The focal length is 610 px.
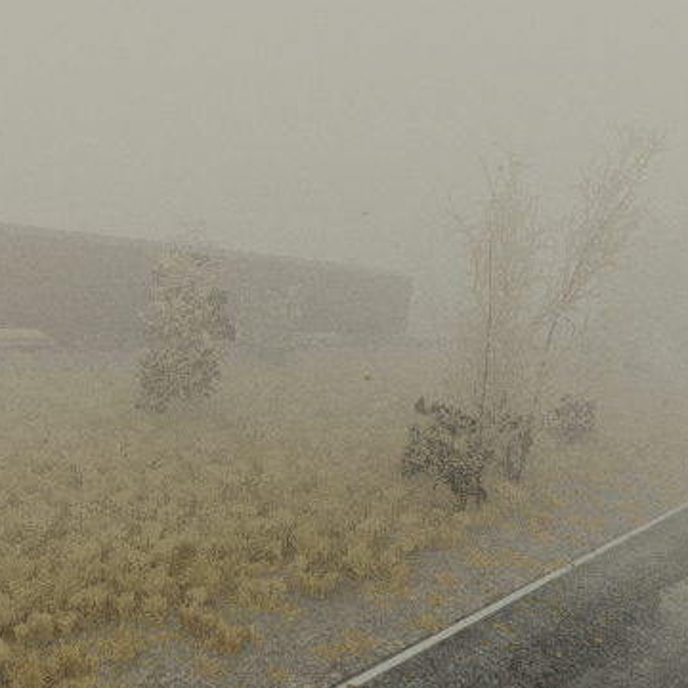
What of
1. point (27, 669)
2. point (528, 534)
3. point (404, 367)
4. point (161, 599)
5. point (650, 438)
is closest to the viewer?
point (27, 669)

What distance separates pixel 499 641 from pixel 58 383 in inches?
713

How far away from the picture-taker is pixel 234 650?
1025 centimetres

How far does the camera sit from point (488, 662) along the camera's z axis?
34.7 feet

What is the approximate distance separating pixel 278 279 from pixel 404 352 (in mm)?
11129

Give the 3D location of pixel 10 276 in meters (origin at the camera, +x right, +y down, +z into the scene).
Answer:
(-12.62, -2.63, 23.42)

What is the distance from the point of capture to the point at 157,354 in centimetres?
2052

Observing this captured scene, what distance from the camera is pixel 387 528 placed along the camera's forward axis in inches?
574

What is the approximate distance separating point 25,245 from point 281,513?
1598 cm

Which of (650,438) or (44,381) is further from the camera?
(650,438)

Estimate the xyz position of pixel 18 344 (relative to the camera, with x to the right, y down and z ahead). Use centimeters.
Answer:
(-1360, -3, 2604)

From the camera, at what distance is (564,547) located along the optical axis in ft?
51.8

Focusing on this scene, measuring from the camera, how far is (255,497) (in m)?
15.8

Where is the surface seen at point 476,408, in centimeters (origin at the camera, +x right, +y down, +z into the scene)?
(418, 196, 1920)

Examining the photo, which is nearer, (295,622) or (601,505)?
(295,622)

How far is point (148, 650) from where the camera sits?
33.0ft

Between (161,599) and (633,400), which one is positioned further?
(633,400)

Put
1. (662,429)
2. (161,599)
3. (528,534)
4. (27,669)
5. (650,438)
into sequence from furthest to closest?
(662,429)
(650,438)
(528,534)
(161,599)
(27,669)

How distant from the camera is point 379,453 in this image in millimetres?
20071

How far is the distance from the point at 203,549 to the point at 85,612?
112 inches
